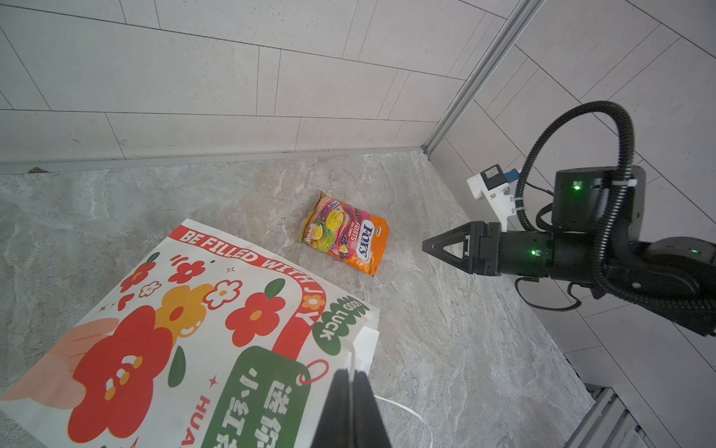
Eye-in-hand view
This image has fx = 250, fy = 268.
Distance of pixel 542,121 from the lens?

56.4 centimetres.

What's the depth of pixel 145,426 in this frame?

14.6 centimetres.

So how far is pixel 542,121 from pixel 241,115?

65.4 centimetres.

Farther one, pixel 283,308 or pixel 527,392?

Pixel 527,392.

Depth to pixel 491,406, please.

44.2 centimetres.

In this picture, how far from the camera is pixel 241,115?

48.5 centimetres.

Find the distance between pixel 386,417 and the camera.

37.6 centimetres.

